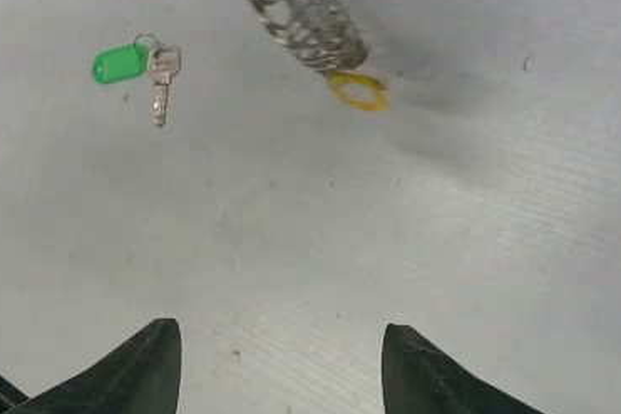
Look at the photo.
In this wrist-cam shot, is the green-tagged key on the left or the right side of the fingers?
left

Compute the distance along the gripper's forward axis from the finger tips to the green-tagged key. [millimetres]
304

